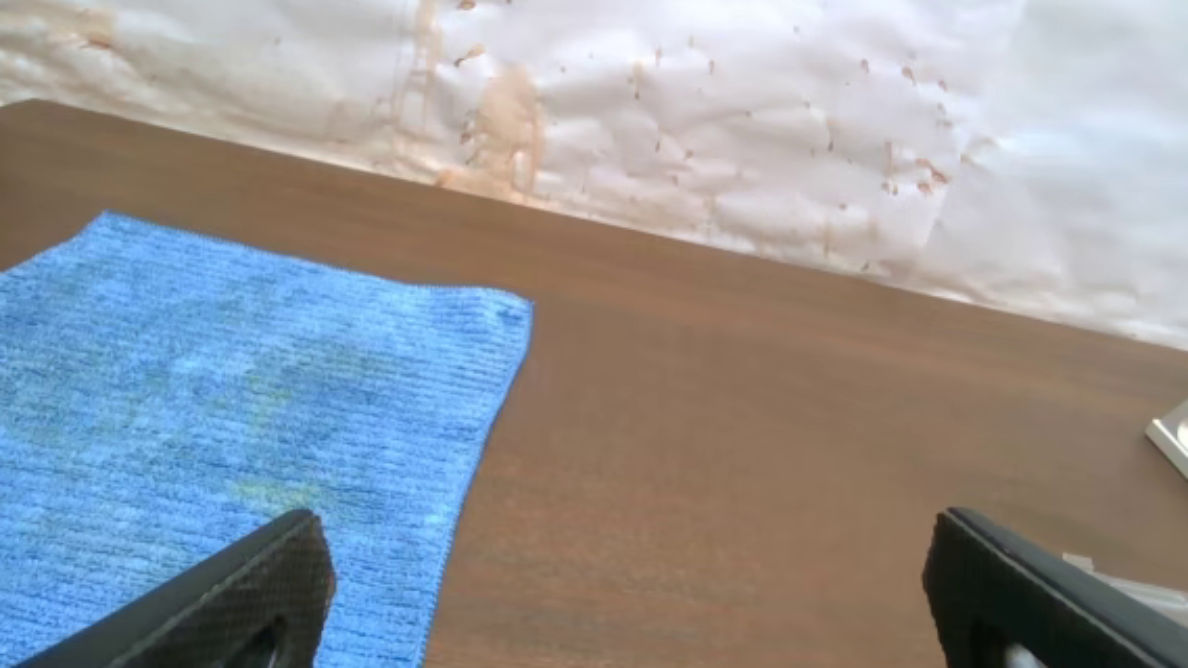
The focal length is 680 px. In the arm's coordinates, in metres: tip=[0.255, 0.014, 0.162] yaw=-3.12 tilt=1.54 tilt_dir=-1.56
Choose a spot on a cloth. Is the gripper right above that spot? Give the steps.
Cloth: pixel (211, 383)
Where the gripper would land: below the image
Error right in the image ~ -0.186 m
Error up in the image ~ 0.202 m
Image right, in the arm's axes = (cos(yaw), sin(yaw)) = (cos(-3.12), sin(-3.12)) = (-1.000, -0.022)
Image up, in the arm's axes = (-sin(yaw), cos(yaw)) = (0.022, -1.000)
Move = error right * image right + error up * image up = -0.186 * (-1.000, -0.022) + 0.202 * (0.022, -1.000) = (0.190, -0.198) m
Goal = tip + move = (0.255, 0.014) + (0.190, -0.198) = (0.445, -0.184) m
Length of the move = sqrt(0.190**2 + (-0.198)**2) = 0.274 m
Lined up (within 0.02 m)? 0.274 >= 0.02, so no
